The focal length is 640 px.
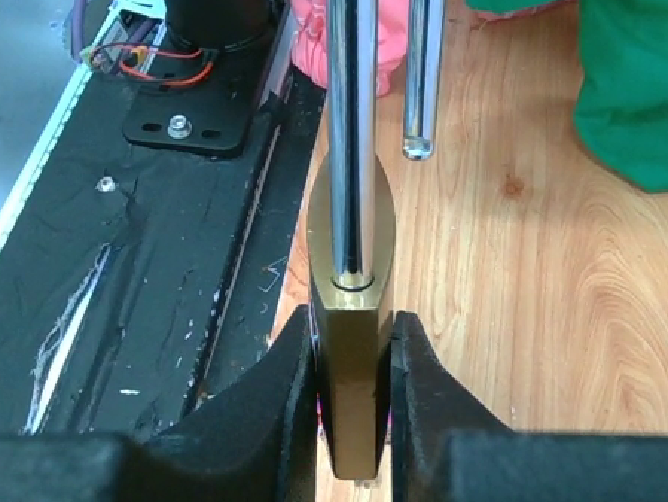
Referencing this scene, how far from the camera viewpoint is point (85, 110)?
15.38 inches

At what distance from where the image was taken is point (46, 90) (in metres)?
0.40

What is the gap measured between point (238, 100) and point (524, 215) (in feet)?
0.58

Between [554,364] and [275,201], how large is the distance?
0.17m

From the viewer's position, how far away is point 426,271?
329mm

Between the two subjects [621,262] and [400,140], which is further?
[400,140]

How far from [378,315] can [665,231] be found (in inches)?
11.37

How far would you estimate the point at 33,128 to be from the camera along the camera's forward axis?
1.268 ft

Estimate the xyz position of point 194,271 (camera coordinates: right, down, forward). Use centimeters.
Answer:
(-7.1, 1.1, 33.7)

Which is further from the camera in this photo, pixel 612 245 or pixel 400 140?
pixel 400 140

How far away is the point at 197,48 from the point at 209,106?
42 millimetres

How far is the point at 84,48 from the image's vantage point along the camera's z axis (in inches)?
16.32

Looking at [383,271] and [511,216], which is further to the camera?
[511,216]

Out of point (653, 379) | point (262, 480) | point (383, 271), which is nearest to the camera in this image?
point (262, 480)

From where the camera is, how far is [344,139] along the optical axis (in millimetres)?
89

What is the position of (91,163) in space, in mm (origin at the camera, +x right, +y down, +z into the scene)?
(-135, -49, 370)

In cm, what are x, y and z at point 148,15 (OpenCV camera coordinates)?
(-12.3, -15.7, 43.6)

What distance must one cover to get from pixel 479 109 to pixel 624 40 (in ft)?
0.30

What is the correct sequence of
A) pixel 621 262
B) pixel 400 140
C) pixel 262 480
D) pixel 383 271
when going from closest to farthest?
pixel 262 480 → pixel 383 271 → pixel 621 262 → pixel 400 140

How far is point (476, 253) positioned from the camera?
332mm

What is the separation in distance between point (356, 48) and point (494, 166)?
0.29m

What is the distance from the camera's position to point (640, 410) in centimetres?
28.6

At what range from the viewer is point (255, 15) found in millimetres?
386
